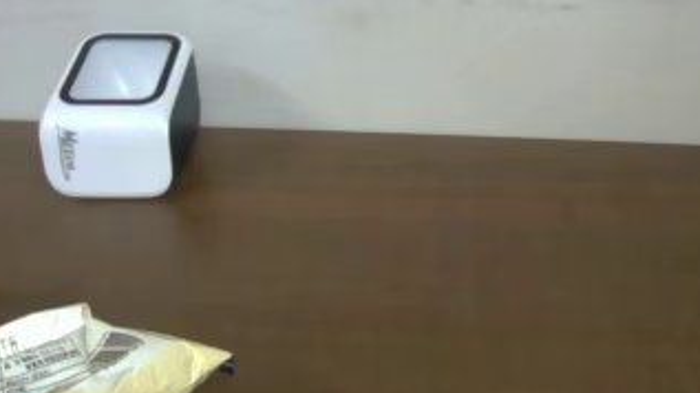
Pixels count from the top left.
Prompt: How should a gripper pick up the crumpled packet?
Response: Pinch it gently, without squeezing hard

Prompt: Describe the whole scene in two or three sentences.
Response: A brown tabletop stands against a pale wall. A white, rounded boxy device with a black-framed window on top sits near the wall at the left, and a crumpled yellow-white packet with printing lies at the bottom left. The rest of the table is empty.

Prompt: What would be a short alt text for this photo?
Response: White boxy device and crumpled packet on brown table

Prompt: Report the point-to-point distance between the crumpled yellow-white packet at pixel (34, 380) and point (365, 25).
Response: About 385 millimetres.

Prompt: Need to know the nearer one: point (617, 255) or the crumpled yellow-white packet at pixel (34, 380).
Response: The crumpled yellow-white packet at pixel (34, 380).

